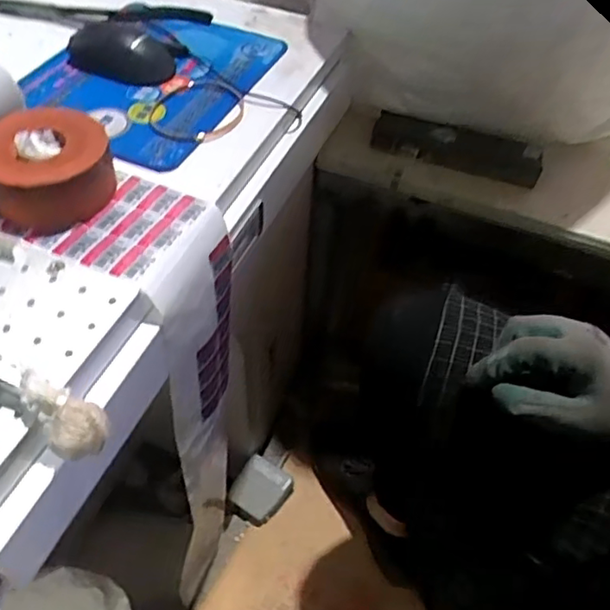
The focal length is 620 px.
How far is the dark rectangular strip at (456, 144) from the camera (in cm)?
78.7
